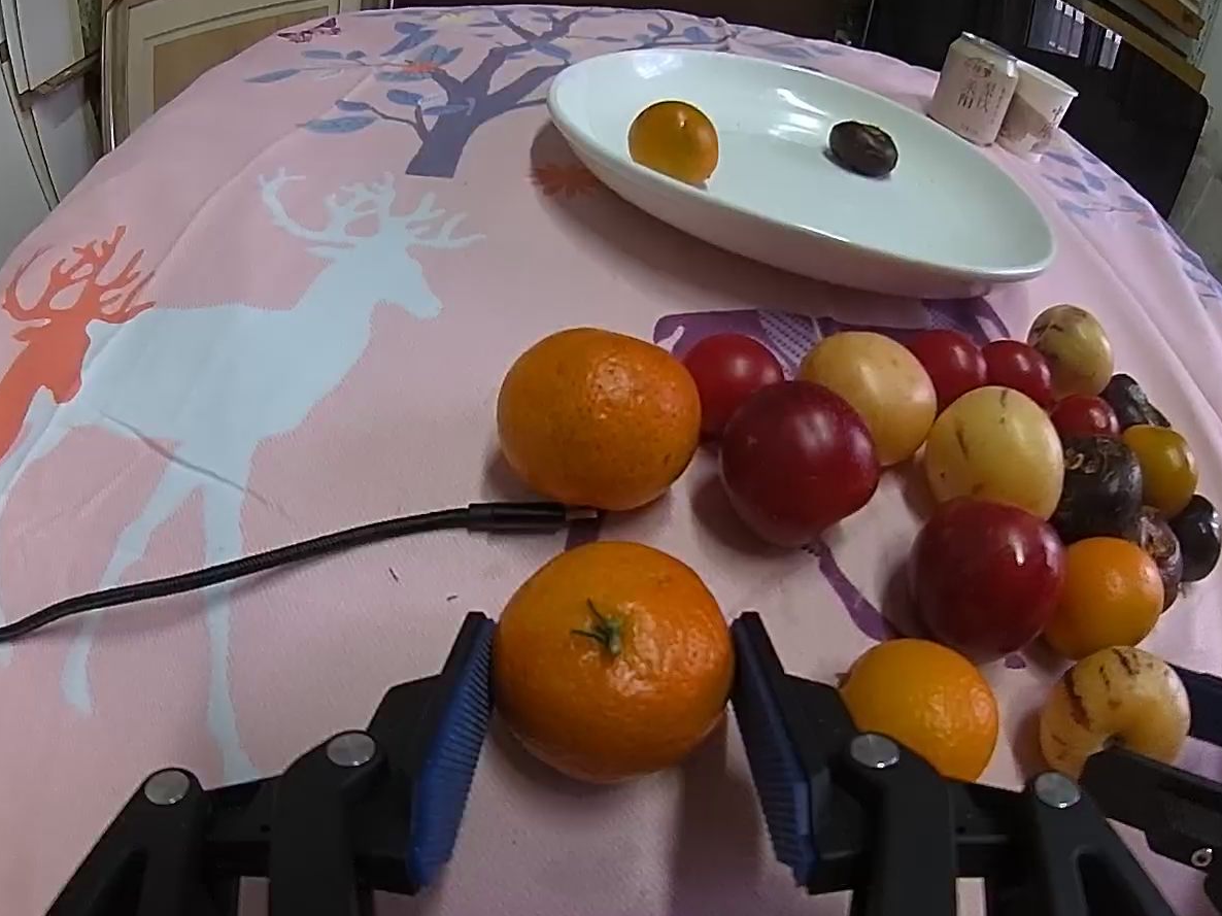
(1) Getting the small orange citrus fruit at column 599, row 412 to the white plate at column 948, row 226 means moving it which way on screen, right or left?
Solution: right
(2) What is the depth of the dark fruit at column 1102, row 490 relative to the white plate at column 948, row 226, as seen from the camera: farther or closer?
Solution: closer
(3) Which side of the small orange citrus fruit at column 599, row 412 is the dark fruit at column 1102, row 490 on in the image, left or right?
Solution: right
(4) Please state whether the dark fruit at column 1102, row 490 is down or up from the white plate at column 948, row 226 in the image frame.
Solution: down
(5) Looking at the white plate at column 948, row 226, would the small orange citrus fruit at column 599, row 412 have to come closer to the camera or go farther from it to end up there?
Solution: farther
